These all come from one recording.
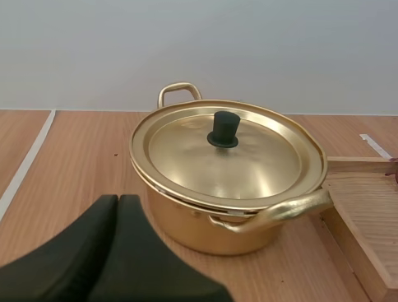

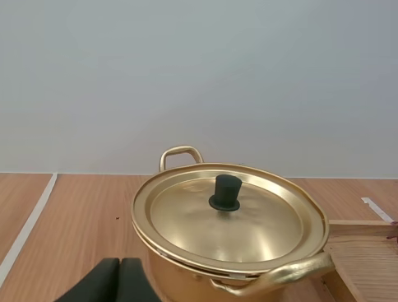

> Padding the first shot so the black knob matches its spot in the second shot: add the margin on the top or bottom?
top
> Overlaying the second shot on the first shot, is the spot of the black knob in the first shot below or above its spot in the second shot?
above
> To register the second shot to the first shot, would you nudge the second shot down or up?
up
